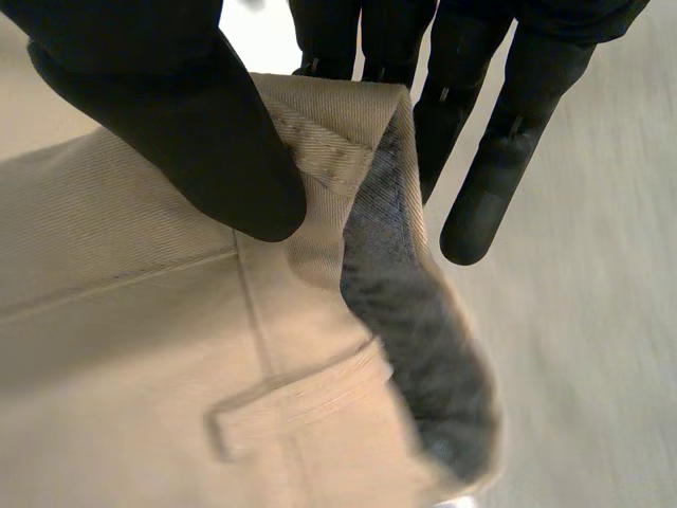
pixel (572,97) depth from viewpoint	56 centimetres
